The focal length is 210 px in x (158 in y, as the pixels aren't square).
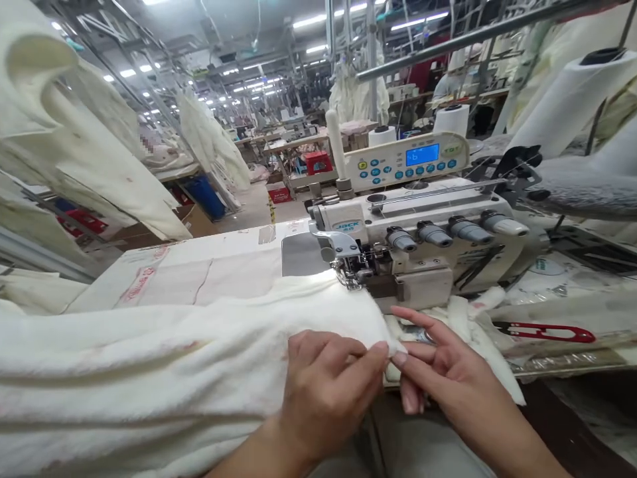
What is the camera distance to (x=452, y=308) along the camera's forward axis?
0.316 metres

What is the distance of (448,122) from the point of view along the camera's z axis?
1.392 ft

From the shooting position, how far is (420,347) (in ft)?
0.670

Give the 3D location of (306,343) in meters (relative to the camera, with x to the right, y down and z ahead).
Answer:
(-0.011, 0.123, 0.185)

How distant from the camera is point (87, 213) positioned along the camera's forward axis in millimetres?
3955

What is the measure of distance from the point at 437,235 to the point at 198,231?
72.74 inches

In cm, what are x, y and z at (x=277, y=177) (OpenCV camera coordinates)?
(-50.8, -101.0, 250.9)

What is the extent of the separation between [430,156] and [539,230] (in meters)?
0.210

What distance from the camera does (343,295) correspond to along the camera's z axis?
263mm

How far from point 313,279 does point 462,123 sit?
49.6 cm

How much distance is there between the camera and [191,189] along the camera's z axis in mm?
2155

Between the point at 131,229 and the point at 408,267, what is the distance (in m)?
2.177

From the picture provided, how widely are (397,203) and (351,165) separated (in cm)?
8.6

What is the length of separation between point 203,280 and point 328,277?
1.215ft

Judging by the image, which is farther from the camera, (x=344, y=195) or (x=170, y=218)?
(x=170, y=218)

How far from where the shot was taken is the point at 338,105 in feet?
7.401

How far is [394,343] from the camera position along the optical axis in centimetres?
20.3

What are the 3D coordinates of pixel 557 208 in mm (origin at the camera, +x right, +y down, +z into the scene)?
(330, -58, 319)

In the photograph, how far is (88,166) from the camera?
0.484m
